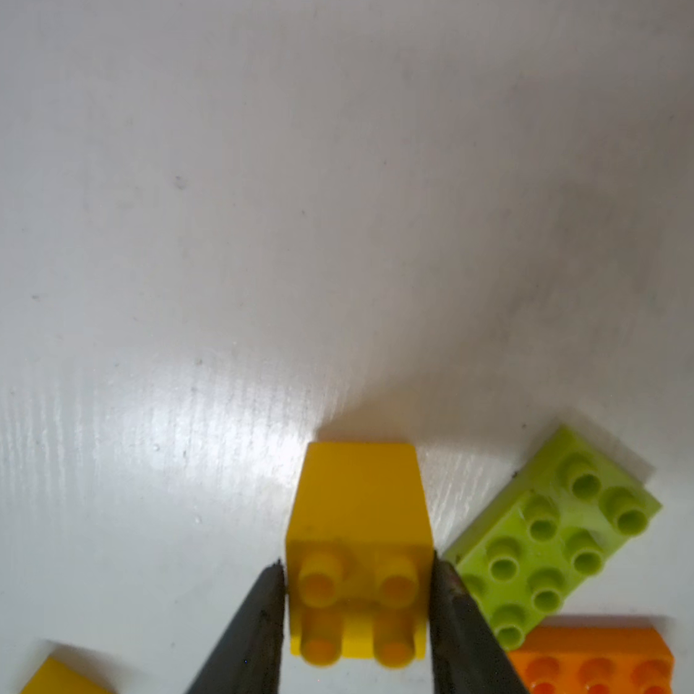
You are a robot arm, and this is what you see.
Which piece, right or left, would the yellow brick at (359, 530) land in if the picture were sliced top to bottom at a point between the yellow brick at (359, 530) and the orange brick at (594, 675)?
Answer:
left
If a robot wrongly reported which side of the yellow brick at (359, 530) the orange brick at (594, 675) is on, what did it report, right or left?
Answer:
left
